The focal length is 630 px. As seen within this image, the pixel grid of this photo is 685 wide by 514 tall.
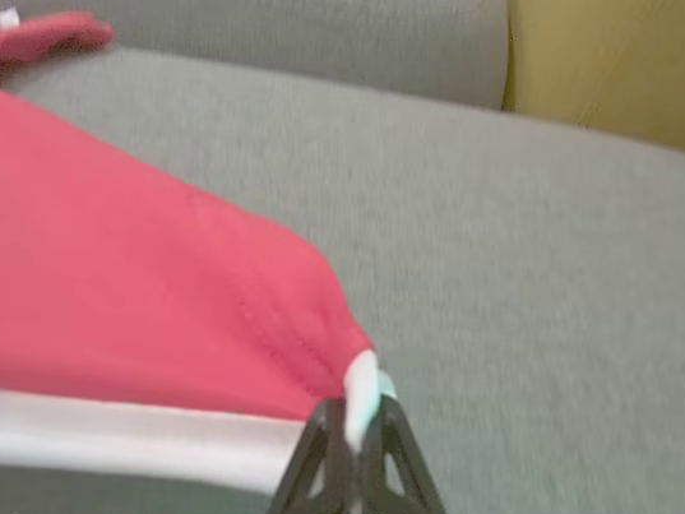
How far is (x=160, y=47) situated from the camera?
41.5 centimetres

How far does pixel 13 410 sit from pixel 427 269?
14.5 cm

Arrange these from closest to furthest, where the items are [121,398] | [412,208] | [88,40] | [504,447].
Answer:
[121,398], [504,447], [412,208], [88,40]

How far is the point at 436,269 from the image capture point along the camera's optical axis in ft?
0.779

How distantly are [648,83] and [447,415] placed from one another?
1.021 ft

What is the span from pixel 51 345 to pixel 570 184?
0.744 ft

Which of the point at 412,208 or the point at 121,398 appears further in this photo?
the point at 412,208

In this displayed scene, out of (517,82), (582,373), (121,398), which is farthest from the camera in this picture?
(517,82)

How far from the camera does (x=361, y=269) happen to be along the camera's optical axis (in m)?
0.229

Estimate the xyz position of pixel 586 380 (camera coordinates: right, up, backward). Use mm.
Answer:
(87, -44, -219)

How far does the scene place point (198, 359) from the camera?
163 mm

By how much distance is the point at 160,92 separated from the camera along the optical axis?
0.276 metres

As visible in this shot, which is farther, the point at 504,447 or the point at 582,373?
the point at 582,373

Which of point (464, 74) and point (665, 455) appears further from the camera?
point (464, 74)

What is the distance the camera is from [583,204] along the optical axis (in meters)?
0.284

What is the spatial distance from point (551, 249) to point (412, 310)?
2.89 inches

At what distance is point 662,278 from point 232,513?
0.201 metres

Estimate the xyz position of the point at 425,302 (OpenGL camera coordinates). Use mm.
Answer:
(30, -17, -226)

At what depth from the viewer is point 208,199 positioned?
0.676 ft

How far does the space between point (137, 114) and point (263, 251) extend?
111 millimetres

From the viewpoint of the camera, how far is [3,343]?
0.523ft

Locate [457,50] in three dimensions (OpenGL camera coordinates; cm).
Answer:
(7.8, 13.8, -45.8)

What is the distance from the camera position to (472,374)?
0.210m
